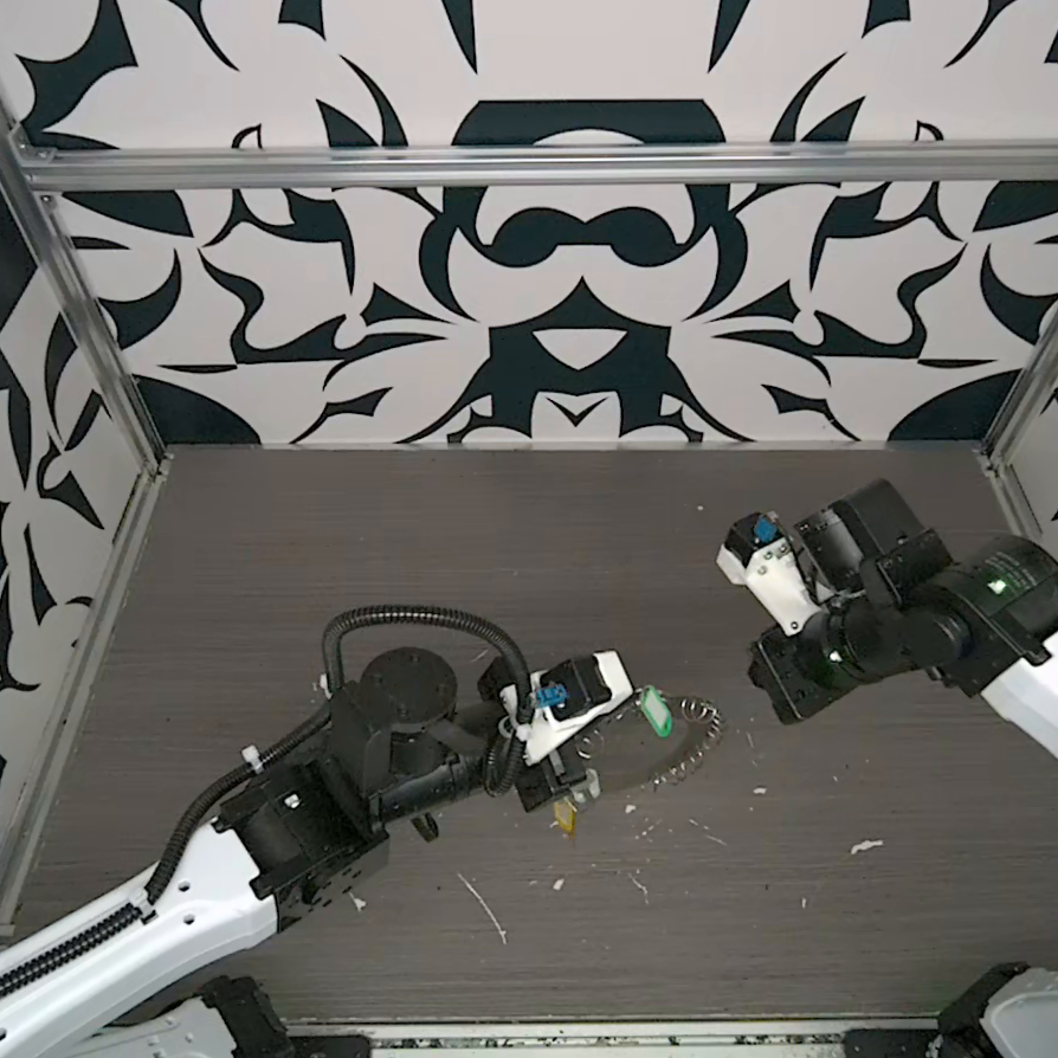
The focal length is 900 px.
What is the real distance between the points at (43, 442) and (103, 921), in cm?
73.4
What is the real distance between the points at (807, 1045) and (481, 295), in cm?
85.5
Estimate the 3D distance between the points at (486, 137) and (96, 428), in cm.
61.9
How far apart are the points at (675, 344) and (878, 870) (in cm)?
65.4
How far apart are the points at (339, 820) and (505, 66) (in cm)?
73.0
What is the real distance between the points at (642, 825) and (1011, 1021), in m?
0.359
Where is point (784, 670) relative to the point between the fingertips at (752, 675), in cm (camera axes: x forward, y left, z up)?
-10.3, 0.2, 1.9
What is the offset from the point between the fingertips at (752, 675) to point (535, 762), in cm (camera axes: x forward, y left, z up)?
-15.2, 17.9, -3.5
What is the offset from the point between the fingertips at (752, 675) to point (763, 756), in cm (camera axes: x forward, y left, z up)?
20.7, -6.2, -11.8
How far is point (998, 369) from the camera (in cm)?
118.4
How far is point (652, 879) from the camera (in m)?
0.866
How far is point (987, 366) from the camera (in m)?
1.173
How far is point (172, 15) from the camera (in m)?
0.843
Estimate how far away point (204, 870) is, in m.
0.496
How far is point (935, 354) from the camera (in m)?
1.151
